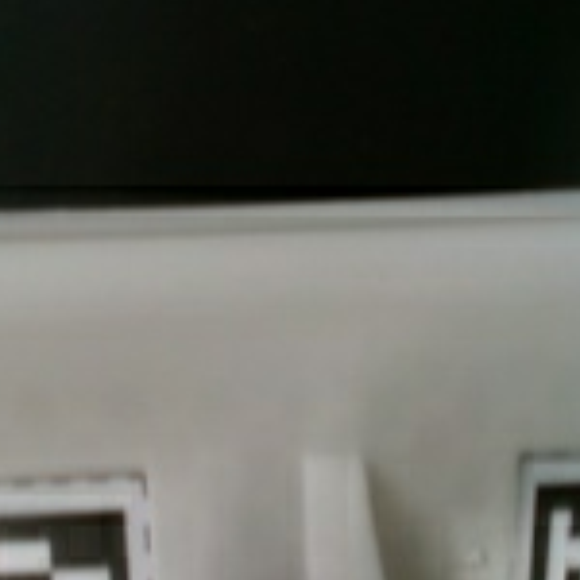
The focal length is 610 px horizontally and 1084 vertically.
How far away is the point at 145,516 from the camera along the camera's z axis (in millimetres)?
69

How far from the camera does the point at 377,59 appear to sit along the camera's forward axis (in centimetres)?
12.7

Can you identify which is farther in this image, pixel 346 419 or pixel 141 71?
pixel 141 71

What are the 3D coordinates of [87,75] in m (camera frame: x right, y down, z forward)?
(-0.041, -0.024, 0.125)

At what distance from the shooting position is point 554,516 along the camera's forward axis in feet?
0.232

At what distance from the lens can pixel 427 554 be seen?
7.1 cm

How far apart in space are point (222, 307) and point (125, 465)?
0.050 ft

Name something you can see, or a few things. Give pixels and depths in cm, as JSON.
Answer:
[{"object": "shell", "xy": [280, 373], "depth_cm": 6.7}]

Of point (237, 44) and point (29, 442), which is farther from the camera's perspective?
point (237, 44)

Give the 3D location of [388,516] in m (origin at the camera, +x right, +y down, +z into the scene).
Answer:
(0.011, 0.015, 0.070)

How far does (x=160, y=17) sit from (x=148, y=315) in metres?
0.068

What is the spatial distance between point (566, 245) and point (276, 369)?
0.106 feet

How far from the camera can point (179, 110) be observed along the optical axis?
126 mm

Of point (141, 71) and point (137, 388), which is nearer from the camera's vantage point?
point (137, 388)

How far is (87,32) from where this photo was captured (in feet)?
0.406

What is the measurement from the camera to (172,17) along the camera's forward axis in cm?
12.4

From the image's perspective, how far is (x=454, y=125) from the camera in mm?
130
